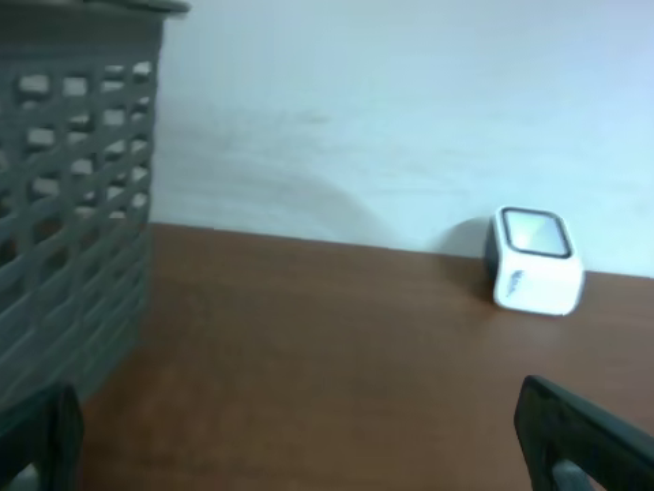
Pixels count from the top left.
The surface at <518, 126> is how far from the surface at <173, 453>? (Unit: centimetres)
54.2
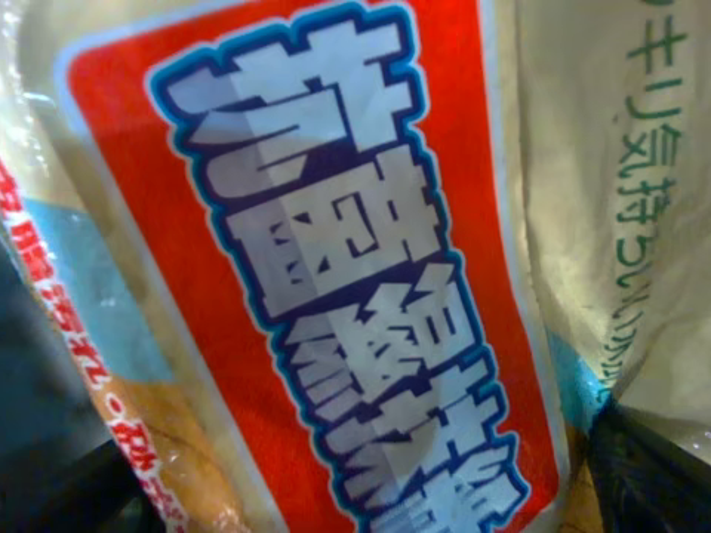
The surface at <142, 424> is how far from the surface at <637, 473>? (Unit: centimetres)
7.4
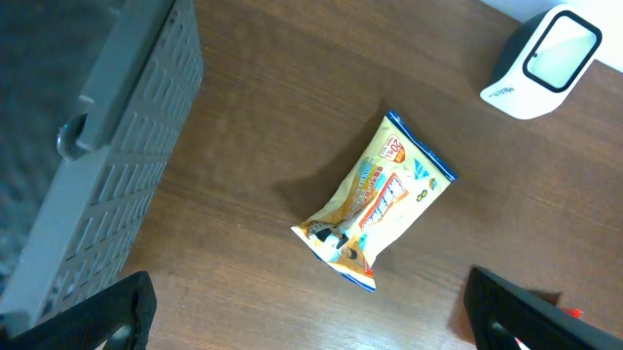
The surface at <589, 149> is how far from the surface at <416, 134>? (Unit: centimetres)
29.7
